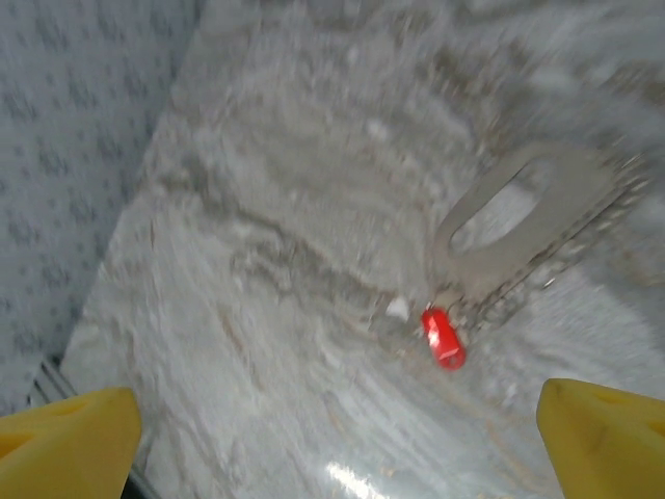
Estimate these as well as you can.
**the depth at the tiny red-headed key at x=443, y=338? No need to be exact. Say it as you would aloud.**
Thirty-one centimetres.

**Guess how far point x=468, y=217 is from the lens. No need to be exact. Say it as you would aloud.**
Thirty-three centimetres.

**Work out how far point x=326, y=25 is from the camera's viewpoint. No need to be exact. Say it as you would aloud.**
Forty-nine centimetres.

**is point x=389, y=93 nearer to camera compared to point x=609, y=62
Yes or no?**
No.

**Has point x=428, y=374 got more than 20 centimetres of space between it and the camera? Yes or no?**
Yes.

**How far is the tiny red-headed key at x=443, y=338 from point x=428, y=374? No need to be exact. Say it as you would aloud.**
Three centimetres.

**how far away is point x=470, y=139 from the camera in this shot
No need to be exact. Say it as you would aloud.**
Thirty-four centimetres.

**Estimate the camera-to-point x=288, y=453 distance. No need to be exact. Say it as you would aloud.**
Thirty-seven centimetres.

